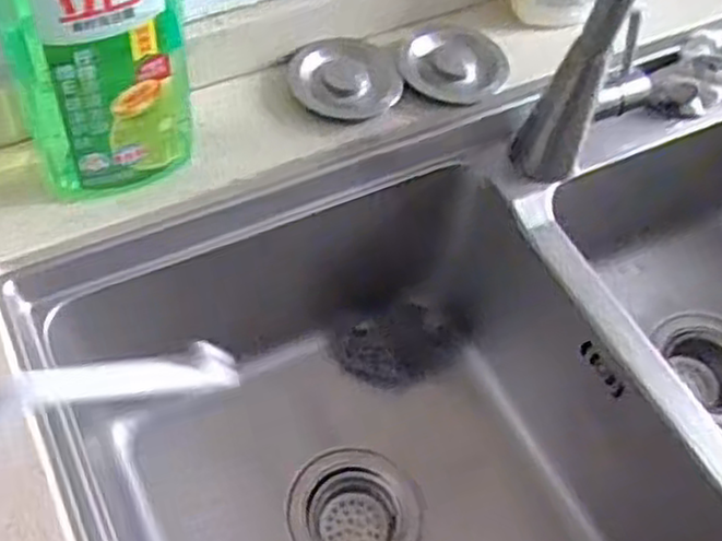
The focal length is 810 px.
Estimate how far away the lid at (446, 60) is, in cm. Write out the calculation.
Edges: (397, 64), (509, 65)
Real size: about 8.6 cm
Size in the image = sqrt((509 - 397)^2 + (65 - 64)^2) = 112 px
Depth = focal length * real size / size in the image = 810 * 8.6 / 112 = 62.2 cm
